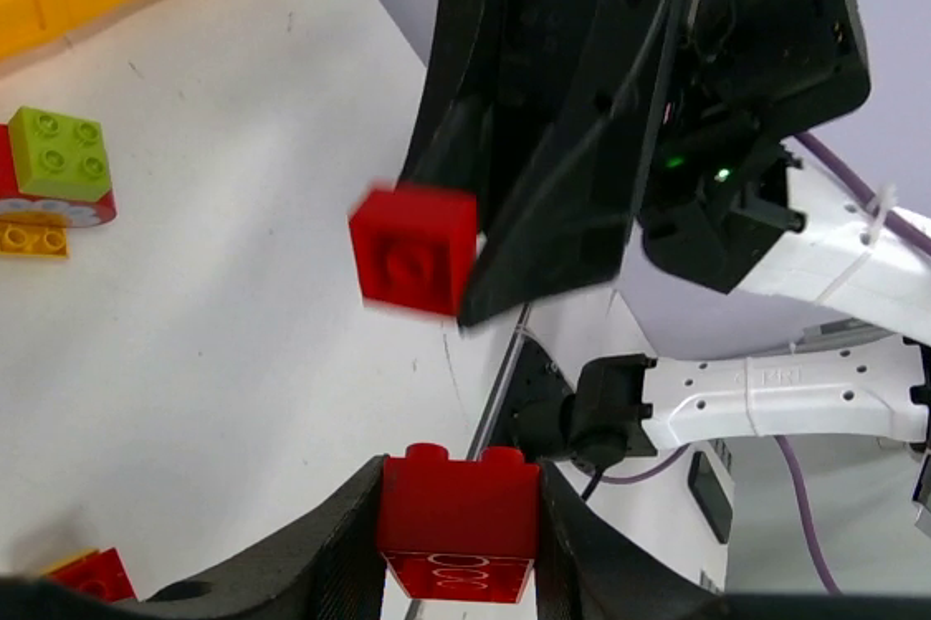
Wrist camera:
- Does a tool sliding straight from the small red plastic brick near (414, 233) to the lime green brick near (57, 147) move toward the image's left edge?
- yes
- Starting at the small red plastic brick near (414, 233) and applying the offset to the lime green brick near (57, 147) twice, on which side of the lime green brick near (57, 147) do you land, right or left?
- left
- Moving straight at a fixed speed, which of the lime green brick near (57, 147) or the small red plastic brick near (414, 233) would take the camera more seconds to touch?
- the lime green brick
